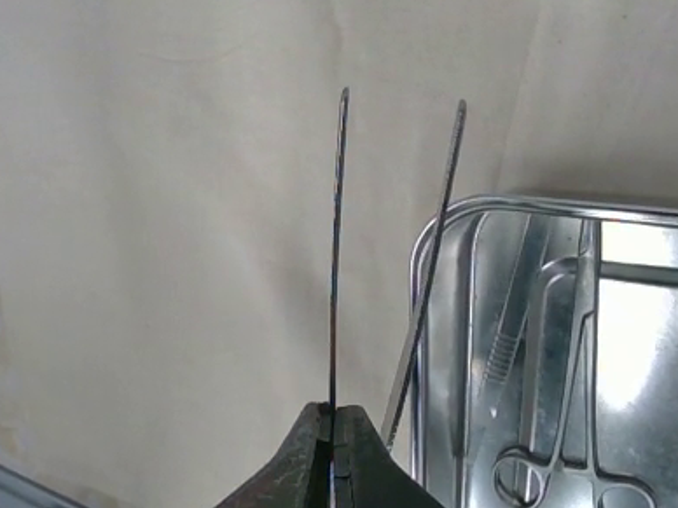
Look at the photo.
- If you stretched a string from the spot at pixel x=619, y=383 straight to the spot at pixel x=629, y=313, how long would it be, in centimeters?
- ~2.9cm
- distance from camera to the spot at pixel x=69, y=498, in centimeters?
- ~45.9cm
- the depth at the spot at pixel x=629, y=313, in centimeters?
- ~24.2cm
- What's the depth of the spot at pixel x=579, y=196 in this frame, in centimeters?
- ~23.9cm
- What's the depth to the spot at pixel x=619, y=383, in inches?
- ~9.9in
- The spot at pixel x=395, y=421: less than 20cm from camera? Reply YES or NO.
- NO
